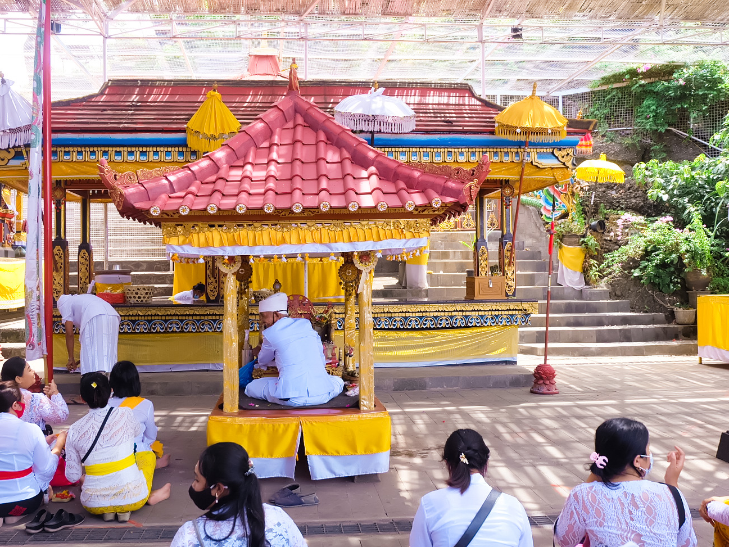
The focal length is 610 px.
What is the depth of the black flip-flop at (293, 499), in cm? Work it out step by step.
Opposite edges: (268, 498), (318, 501)
Real size ≈ 38.9 cm
Size in the image = √((318 - 268)² + (501 - 498)²) = 50 px
Depth = focal length · real size / size in the image = 610 · 38.9 / 50 = 474.6 cm
